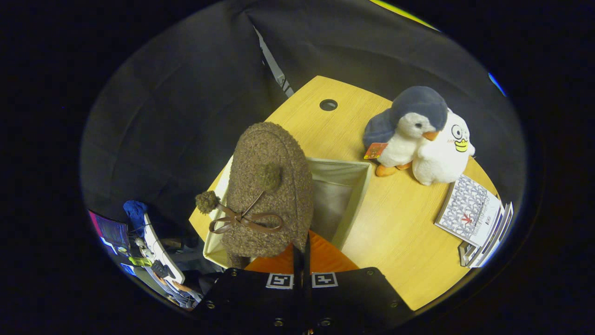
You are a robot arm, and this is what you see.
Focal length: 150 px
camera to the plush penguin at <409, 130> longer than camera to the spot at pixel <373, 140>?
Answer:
nope
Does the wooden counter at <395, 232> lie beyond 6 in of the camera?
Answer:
yep
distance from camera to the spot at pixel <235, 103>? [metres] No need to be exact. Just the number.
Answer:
0.67
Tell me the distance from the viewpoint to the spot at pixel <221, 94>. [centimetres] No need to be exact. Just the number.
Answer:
57
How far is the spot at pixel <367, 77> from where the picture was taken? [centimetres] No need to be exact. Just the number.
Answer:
42
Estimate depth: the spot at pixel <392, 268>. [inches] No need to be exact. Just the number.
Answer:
10
